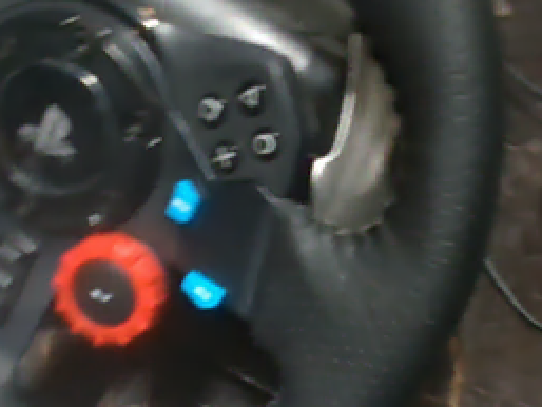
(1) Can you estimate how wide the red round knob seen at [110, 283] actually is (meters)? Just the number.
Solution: 0.037
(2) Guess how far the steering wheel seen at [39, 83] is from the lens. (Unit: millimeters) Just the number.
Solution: 293
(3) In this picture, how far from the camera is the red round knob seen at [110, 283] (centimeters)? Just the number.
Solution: 30.0
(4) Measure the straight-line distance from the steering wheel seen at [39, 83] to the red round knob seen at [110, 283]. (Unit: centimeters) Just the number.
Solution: 6.5
